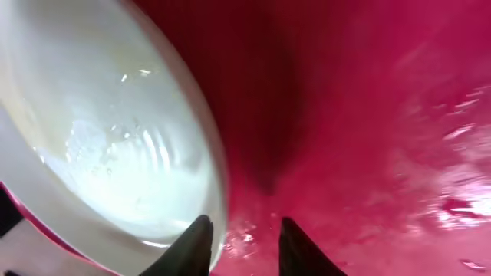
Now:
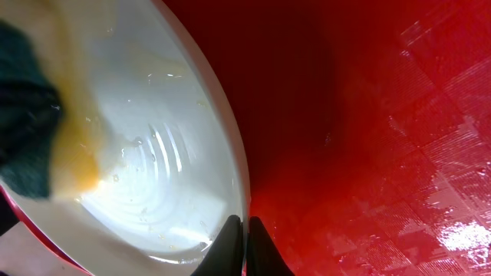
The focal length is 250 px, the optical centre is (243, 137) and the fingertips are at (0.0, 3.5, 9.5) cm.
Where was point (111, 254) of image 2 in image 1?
[113, 243]
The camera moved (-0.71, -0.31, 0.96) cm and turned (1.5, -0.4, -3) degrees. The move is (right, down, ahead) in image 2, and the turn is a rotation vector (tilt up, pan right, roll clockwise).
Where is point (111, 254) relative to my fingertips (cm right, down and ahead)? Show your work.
Match in image 1: (113, 243)
Lens distortion: small
Corrected for the turn = (113, 243) rotated by (-1.5, 0.4, 3) degrees = (108, 243)
Shift in y = 243 − 254 = -11 px
Pixels from centre = 243 − 137 = 106 px
Depth = (focal length × move down − pixels from centre × move ahead) ÷ shift = (250 × (-0.31) − 106 × 0.96) ÷ (-11) = (-77.5 − 101.76) ÷ (-11) = -179.26 ÷ (-11) = 16.3 cm
Right of the camera ≈ -8.7 cm
Down from the camera ≈ 7.8 cm
Offset = (right, down, depth) − fingertips = (-8.7, 7.8, 16.3) − (0.0, 3.5, 9.5) = (-8.7, 4.3, 6.8) cm
Would closing now pinch that exact spot? no
